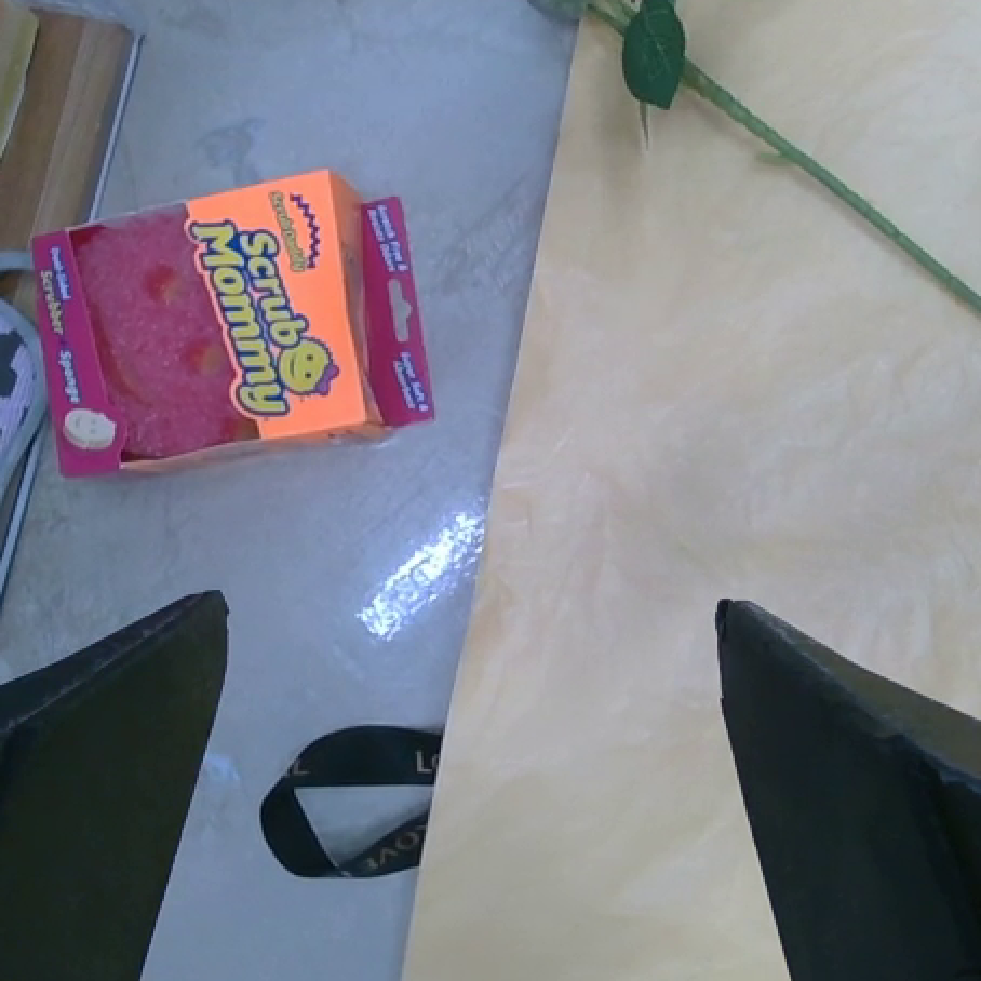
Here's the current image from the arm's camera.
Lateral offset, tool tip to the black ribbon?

Left: 5 cm.

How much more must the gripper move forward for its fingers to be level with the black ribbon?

7 cm.

